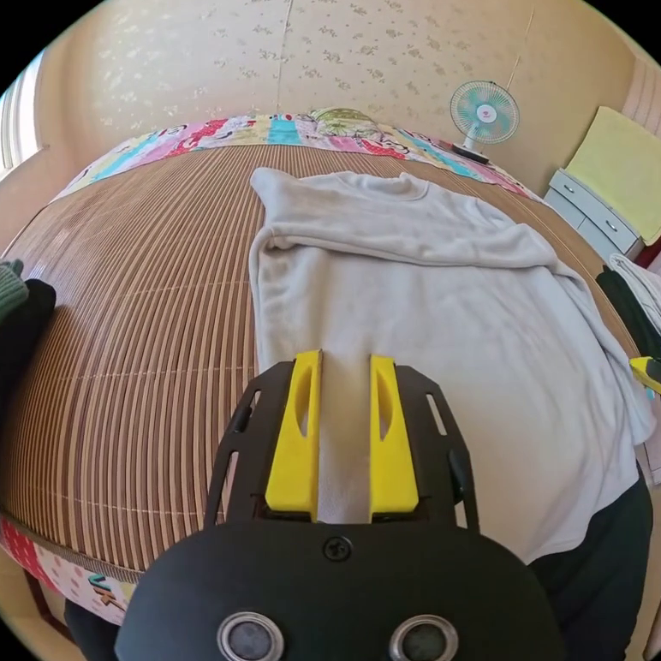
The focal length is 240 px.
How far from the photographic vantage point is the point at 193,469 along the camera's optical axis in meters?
0.147

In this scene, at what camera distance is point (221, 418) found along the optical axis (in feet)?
0.578

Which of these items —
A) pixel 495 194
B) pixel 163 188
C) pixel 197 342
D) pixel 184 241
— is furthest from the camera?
pixel 495 194

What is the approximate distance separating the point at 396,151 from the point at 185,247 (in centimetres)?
100.2

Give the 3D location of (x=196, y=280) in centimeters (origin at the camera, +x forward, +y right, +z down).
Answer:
(27.1, -16.4, -6.4)

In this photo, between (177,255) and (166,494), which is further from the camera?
(177,255)

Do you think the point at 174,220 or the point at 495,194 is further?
the point at 495,194

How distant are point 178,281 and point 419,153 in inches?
47.25

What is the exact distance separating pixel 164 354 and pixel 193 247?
18.1cm

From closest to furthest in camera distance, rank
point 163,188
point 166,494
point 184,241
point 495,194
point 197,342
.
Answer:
point 166,494, point 197,342, point 184,241, point 163,188, point 495,194

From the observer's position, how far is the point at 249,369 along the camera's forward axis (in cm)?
20.6

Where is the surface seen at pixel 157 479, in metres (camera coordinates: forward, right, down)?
(0.136, -0.137, 0.109)

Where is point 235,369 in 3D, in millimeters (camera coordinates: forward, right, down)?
(204, -85, 33)

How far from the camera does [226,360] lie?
0.688 ft

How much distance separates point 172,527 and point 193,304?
0.709 ft

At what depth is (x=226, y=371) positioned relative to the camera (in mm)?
203

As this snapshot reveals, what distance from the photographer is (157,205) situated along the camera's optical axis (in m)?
0.392

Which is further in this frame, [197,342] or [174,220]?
[174,220]

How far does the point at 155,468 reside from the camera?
0.464 ft

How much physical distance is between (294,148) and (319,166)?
9.40 inches

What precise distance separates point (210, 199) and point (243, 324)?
0.341 m

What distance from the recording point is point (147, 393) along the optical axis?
179 millimetres

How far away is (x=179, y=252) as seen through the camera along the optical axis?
11.92 inches
